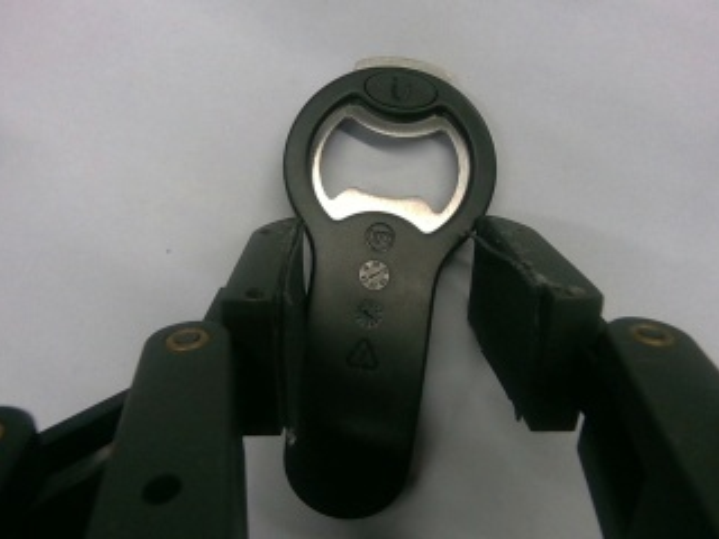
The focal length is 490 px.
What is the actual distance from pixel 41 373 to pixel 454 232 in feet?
0.334

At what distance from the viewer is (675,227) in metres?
0.106

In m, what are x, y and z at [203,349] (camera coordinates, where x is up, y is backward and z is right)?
(-0.011, -0.069, -0.022)

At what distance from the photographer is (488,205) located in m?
0.106

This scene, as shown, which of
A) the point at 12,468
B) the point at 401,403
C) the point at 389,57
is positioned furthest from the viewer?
the point at 389,57

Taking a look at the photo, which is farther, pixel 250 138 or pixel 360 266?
pixel 250 138

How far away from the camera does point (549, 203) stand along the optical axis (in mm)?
109

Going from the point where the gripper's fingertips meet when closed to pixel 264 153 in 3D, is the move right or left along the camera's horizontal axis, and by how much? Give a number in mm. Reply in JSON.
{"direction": "left", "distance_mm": 30}

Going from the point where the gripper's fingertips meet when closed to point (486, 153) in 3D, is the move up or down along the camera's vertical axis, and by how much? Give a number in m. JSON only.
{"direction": "up", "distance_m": 0.034}

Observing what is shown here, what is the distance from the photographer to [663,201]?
0.350 ft

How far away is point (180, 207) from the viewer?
0.381 feet

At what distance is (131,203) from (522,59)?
9.9 centimetres

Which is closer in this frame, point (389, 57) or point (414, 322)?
point (414, 322)

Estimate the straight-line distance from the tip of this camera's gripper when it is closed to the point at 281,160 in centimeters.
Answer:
4.3

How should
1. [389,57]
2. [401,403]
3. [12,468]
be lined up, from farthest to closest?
[389,57] → [401,403] → [12,468]

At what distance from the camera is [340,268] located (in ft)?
0.307

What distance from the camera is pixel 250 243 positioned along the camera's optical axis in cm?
9.0

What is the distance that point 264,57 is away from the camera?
0.118 m

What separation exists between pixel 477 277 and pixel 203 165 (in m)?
0.070

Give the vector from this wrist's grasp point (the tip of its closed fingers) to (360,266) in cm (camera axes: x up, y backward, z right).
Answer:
(0.9, 1.9, -0.7)

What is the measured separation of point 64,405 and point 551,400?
0.352ft

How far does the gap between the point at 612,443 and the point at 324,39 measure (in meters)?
0.103

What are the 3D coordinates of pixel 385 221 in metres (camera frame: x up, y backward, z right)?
(0.009, -0.095, 0.005)

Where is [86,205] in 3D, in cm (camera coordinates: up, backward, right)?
(1.6, -11.8, -6.7)

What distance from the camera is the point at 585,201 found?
0.354 ft

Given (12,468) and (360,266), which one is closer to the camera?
(12,468)

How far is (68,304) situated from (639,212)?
13.3cm
